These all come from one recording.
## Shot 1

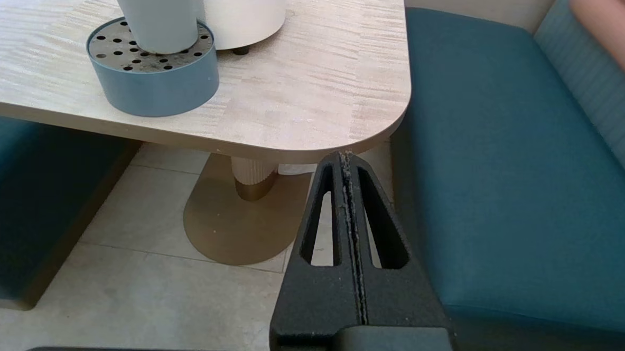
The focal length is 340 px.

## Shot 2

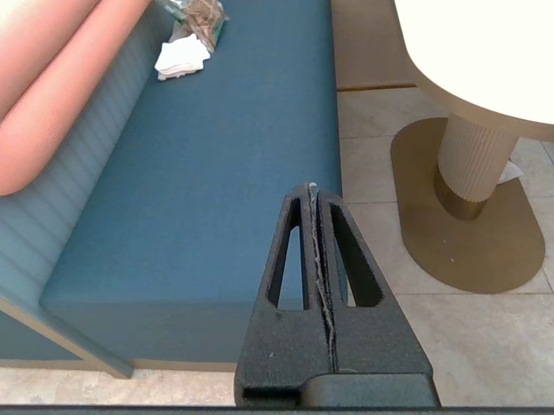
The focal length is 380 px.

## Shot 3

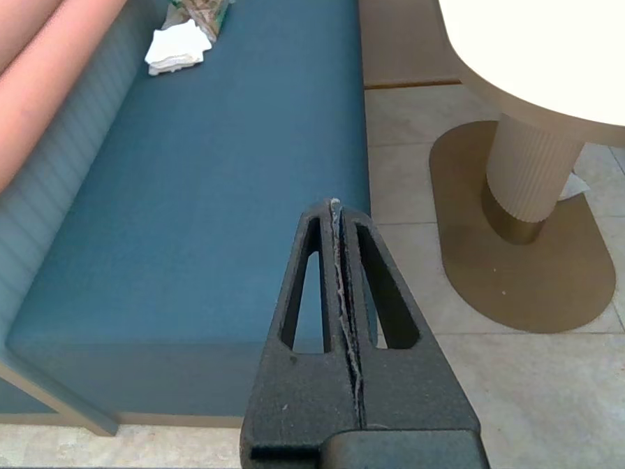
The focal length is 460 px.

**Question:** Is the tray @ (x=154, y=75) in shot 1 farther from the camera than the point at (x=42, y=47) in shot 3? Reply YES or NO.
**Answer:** NO

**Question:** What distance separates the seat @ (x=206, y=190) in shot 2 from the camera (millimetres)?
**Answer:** 709 millimeters

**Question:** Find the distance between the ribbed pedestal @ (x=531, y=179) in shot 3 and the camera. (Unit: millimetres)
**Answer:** 1025 millimeters

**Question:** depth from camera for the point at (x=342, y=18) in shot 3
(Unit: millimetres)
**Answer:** 1039 millimeters

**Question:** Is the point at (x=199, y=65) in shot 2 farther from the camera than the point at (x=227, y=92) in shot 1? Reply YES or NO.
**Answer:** YES

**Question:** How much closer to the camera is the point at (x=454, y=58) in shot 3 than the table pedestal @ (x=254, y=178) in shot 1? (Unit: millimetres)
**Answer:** 681 millimeters

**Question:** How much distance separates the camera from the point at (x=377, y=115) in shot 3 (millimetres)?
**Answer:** 1554 millimeters

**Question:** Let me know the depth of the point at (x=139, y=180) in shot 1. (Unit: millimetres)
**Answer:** 1191 millimeters

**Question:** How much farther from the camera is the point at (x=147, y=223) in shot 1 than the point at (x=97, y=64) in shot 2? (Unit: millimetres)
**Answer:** 390 millimeters

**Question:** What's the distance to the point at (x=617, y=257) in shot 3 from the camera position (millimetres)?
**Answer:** 1129 millimeters

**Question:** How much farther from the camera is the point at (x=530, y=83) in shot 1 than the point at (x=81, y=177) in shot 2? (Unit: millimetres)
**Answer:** 296 millimeters

